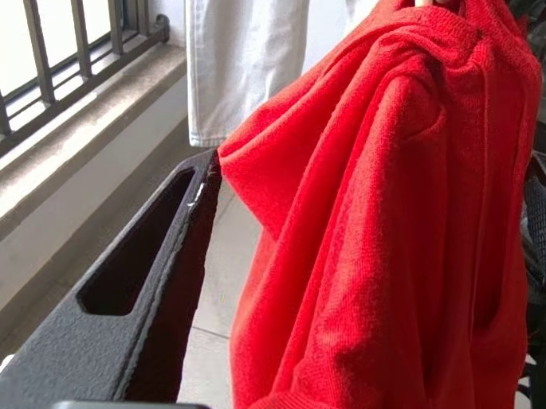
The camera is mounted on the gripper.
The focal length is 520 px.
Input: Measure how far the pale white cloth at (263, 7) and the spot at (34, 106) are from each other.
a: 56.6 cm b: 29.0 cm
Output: a
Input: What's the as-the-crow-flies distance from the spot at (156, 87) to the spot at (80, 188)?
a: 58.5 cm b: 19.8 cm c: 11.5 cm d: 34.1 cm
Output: d
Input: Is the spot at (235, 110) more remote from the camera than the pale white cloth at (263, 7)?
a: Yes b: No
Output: a
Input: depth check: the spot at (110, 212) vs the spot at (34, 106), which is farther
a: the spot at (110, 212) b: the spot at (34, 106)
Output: a
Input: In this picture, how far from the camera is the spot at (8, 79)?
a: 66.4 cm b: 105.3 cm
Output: b
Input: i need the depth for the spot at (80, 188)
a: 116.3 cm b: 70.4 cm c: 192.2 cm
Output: a
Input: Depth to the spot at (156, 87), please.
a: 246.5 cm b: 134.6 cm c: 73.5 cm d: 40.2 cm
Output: b
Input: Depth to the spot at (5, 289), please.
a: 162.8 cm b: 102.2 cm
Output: b
